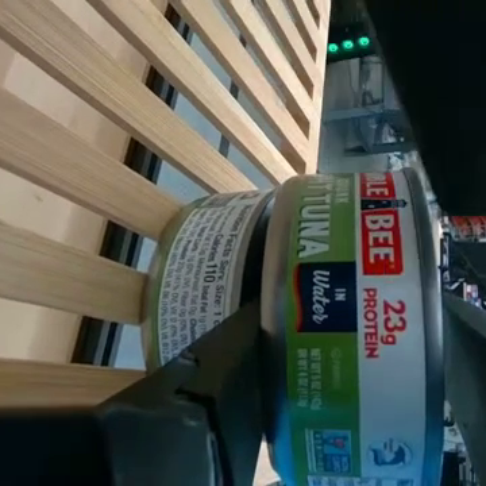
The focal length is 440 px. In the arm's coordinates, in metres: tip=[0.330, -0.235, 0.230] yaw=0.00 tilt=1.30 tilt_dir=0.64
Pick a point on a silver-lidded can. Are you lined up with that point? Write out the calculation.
Silver-lidded can: pixel (351, 276)
Going straight down, the gripper lands at: (150, 321)
Offset right in the image ≈ -0.022 m (measured in the arm's xy plane; from this camera angle, the point appears right of the landing spot)
Offset up in the image ≈ 0.006 m
Image right, in the arm's axes = (cos(yaw), sin(yaw)) = (cos(0.00), sin(0.00)) = (1.000, 0.000)
Image up, in the arm's axes = (-sin(yaw), cos(yaw)) = (0.000, 1.000)
Move = offset right * image right + offset up * image up = -0.022 * (1.000, 0.000) + 0.006 * (0.000, 1.000) = (-0.022, 0.006) m
Target = tip + move = (0.330, -0.235) + (-0.022, 0.006) = (0.308, -0.229) m
Distance to move = sqrt((-0.022)^2 + 0.006^2) = 0.023 m
Lined up (within 0.02 m)? 0.023 >= 0.02, so no
